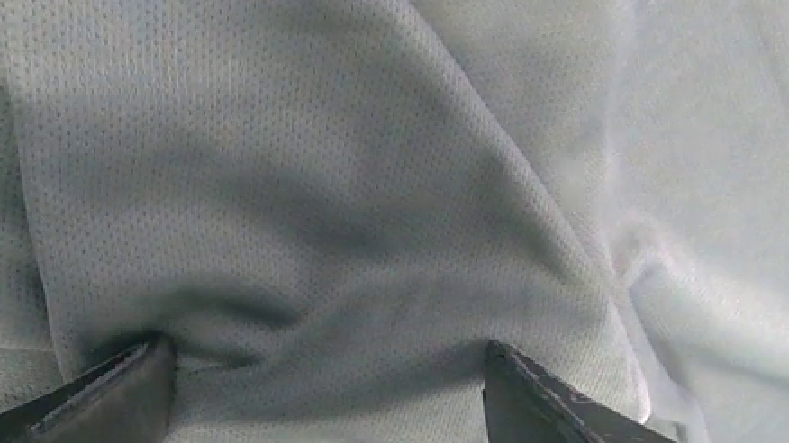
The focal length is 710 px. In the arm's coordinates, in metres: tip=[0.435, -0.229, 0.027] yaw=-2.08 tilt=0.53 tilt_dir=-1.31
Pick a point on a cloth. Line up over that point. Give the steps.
Cloth: pixel (319, 107)
Where the gripper would land: (322, 356)
Gap right in the picture ≈ 0.002 m
Gap up in the picture ≈ 0.052 m
Picture right, in the arm's axes = (cos(yaw), sin(yaw)) = (cos(-2.08), sin(-2.08)) = (-0.487, -0.873)
Picture up, in the arm's axes = (-sin(yaw), cos(yaw)) = (0.873, -0.487)
Move = gap right · picture right + gap up · picture up = 0.002 · (-0.487, -0.873) + 0.052 · (0.873, -0.487) = (0.044, -0.027) m
Goal = tip + move = (0.435, -0.229) + (0.044, -0.027) = (0.479, -0.256) m
Distance to move = √(0.044² + (-0.027)²) = 0.052 m
Lined up already (within 0.02 m)? 0.052 ≥ 0.02, so no
